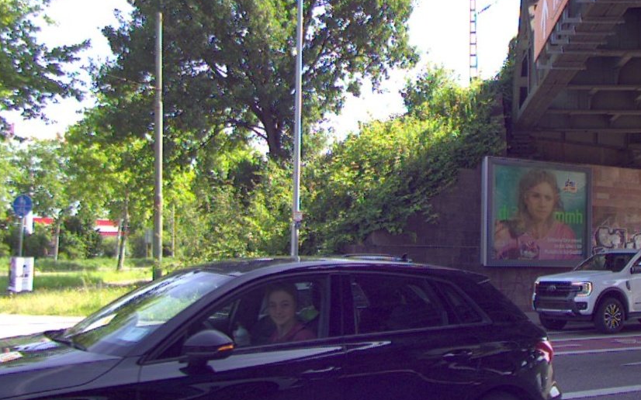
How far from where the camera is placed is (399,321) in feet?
14.9

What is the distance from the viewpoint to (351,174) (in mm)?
20467

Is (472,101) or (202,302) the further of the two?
(472,101)

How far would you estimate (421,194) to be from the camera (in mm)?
19110

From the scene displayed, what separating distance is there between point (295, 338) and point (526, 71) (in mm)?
17223

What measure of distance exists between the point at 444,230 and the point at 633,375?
11.1 metres

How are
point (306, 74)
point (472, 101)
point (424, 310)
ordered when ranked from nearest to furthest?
1. point (424, 310)
2. point (472, 101)
3. point (306, 74)

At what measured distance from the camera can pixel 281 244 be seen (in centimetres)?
1998

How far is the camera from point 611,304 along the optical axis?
1593 centimetres

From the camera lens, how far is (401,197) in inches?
761

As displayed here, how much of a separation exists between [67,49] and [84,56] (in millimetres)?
1671

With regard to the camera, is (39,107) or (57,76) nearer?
(57,76)

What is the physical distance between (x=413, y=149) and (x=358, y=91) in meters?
15.5

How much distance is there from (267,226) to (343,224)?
1.98m

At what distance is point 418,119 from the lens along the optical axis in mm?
21367

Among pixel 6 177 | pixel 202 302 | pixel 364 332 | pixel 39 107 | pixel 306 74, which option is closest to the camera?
pixel 202 302

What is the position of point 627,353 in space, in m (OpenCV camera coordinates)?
(4.61, 2.20, 11.11)

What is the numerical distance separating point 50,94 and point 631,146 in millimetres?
19399

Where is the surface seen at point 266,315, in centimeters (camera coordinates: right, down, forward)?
(-30, 64, 437)

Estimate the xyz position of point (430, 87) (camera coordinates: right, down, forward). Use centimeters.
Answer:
(368, -359, 2545)

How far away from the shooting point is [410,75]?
1006 inches

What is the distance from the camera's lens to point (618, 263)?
16.3m

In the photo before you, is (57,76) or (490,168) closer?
(490,168)
